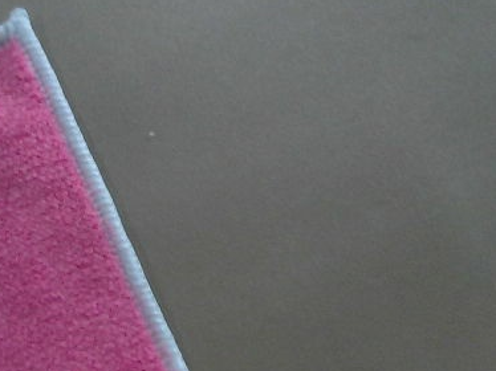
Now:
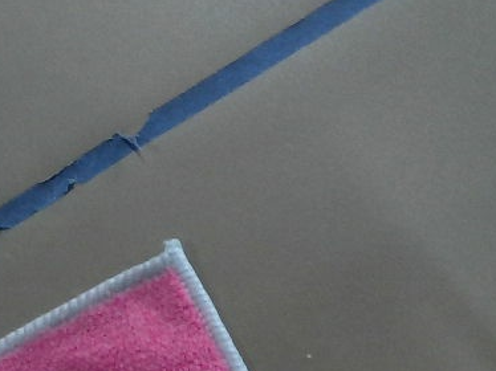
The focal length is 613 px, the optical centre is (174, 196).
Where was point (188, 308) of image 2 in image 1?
[30, 80]
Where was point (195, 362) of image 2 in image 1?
[32, 135]
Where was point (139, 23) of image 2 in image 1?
out of view
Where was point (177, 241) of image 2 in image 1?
[22, 10]
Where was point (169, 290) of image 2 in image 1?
[11, 62]
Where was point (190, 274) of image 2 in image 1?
[34, 46]
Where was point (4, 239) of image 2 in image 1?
out of view
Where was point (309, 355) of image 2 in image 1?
[151, 130]
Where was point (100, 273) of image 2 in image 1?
out of view
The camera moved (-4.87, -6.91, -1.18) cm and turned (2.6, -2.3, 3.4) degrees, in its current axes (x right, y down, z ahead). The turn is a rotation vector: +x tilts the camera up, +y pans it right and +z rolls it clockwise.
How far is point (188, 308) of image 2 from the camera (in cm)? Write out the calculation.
Match in image 1: (30, 80)
Lens distortion: small
Without the rotation = (30, 80) rotated by (-2.6, 2.3, -3.4) degrees = (51, 117)
Disparity in y = 117 - 308 = -191 px
Pixels from centre = 117 - 196 = -79 px
Depth = (focal length · move down - pixels from centre · move ahead) / disparity = (613 · (-6.91) - (-79) · (-1.18)) / (-191) = (-4235.83 - 93.22) / (-191) = -4329.05 / (-191) = 22.7 cm
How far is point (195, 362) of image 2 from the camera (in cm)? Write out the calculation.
Match in image 1: (32, 135)
Lens distortion: small
Without the rotation = (32, 135) rotated by (-2.6, 2.3, -3.4) degrees = (56, 171)
Disparity in y = 171 - 362 = -191 px
Pixels from centre = 171 - 196 = -25 px
Depth = (focal length · move down - pixels from centre · move ahead) / disparity = (613 · (-6.91) - (-25) · (-1.18)) / (-191) = (-4235.83 - 29.5) / (-191) = -4265.33 / (-191) = 22.3 cm
